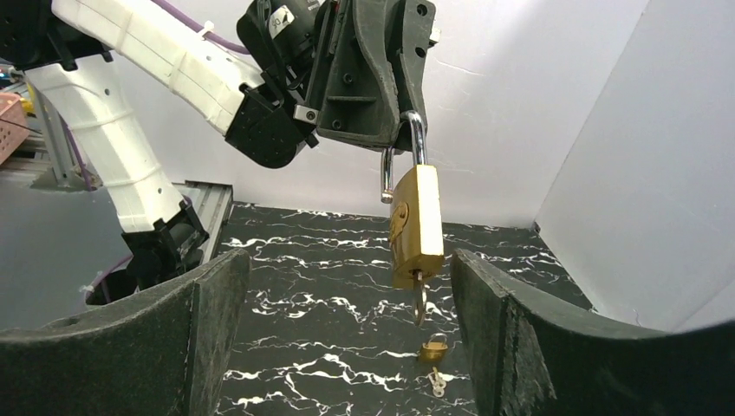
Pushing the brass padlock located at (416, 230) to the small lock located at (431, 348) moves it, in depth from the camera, farther
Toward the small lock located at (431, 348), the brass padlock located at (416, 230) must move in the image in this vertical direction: down.
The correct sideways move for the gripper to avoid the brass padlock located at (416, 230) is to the left.
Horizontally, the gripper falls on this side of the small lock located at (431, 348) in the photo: left
